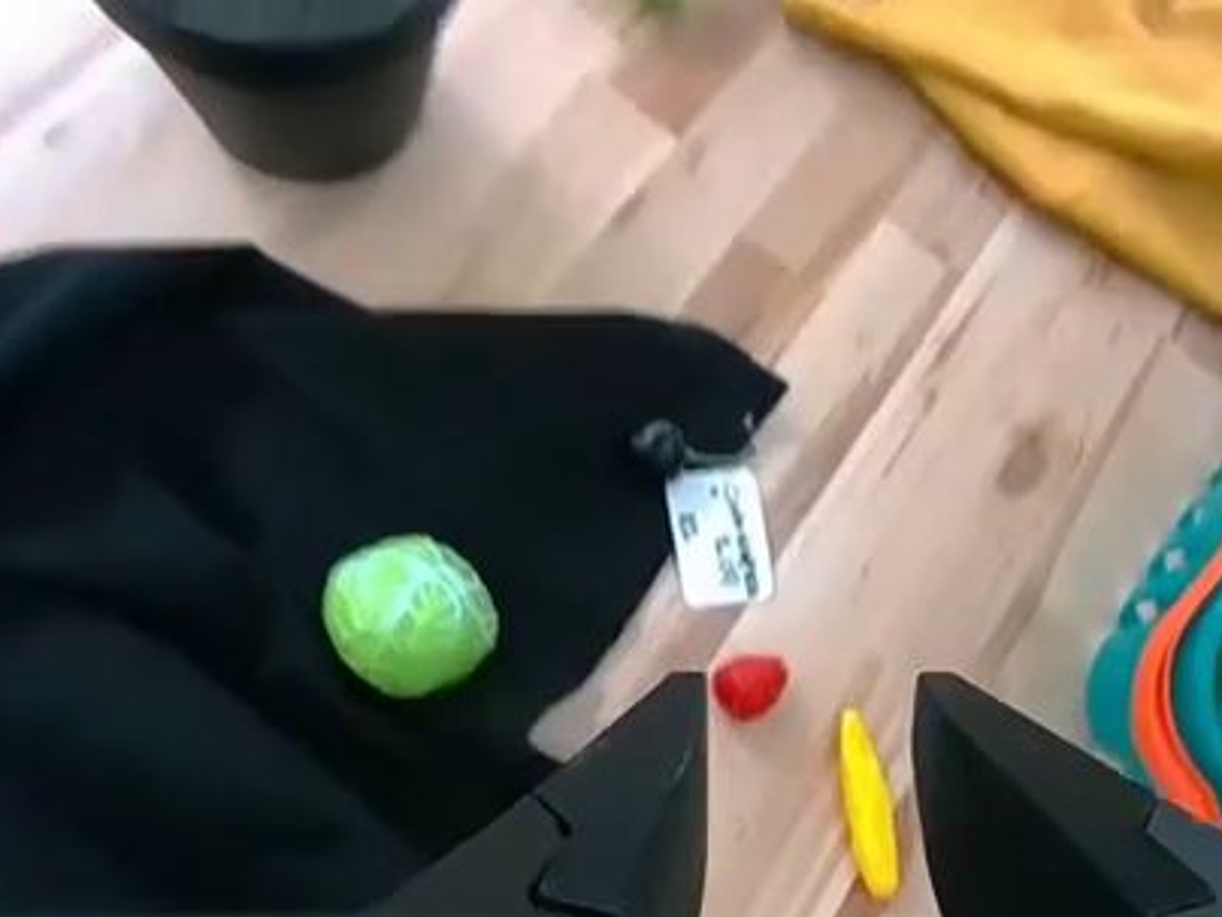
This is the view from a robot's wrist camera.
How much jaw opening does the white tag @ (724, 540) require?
3.5 cm wide.

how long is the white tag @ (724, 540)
Estimated 5.3 cm.

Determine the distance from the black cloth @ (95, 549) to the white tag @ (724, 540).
Roughly 20.2 cm in a straight line.

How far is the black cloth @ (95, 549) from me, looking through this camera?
Roughly 28.3 cm.

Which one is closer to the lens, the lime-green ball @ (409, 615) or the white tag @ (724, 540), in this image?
The lime-green ball, by the look of it.

